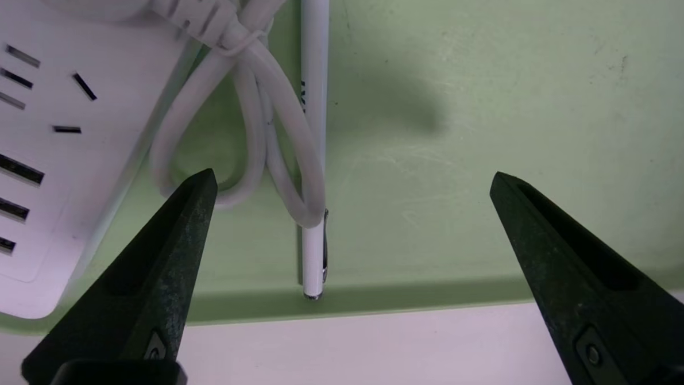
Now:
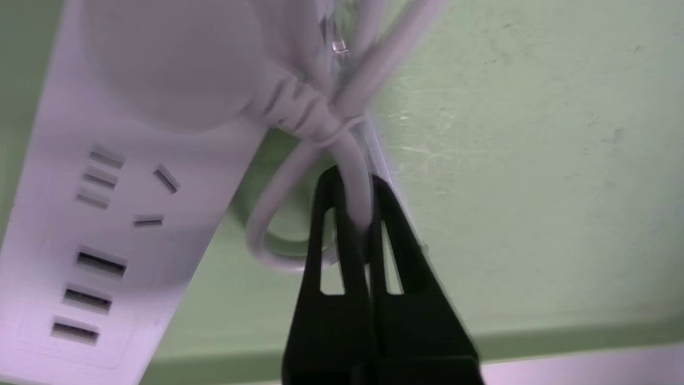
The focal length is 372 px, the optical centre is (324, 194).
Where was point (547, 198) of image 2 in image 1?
[552, 131]
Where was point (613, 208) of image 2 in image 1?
[621, 144]
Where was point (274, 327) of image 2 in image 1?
[282, 264]
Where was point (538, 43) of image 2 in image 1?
out of view
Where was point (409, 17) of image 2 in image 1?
out of view
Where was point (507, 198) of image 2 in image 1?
[512, 130]
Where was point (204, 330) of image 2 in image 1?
[214, 266]
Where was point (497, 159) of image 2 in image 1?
[500, 88]
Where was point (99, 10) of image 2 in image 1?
out of view
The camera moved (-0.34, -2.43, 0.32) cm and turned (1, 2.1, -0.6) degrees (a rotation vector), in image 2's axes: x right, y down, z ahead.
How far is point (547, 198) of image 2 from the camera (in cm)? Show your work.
In image 1: (552, 131)
Lens distortion: small
Corrected for the turn = (552, 131) rotated by (-1, -2.1, 0.6) degrees = (534, 141)
Shift in y = 141 - 198 = -57 px
Pixels from centre = 141 - 194 = -53 px
Depth = (focal length × move down - pixels from centre × move ahead) / shift = (372 × (-2.43) - (-53) × 0.32) / (-57) = (-903.96 - (-16.96)) / (-57) = -887 / (-57) = 15.6 cm
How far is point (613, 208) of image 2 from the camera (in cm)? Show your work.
In image 1: (621, 144)
Lens distortion: small
Corrected for the turn = (621, 144) rotated by (-1, -2.1, 0.6) degrees = (599, 155)
Shift in y = 155 - 208 = -53 px
Pixels from centre = 155 - 194 = -39 px
Depth = (focal length × move down - pixels from centre × move ahead) / shift = (372 × (-2.43) - (-39) × 0.32) / (-53) = (-903.96 - (-12.48)) / (-53) = -891.48 / (-53) = 16.8 cm
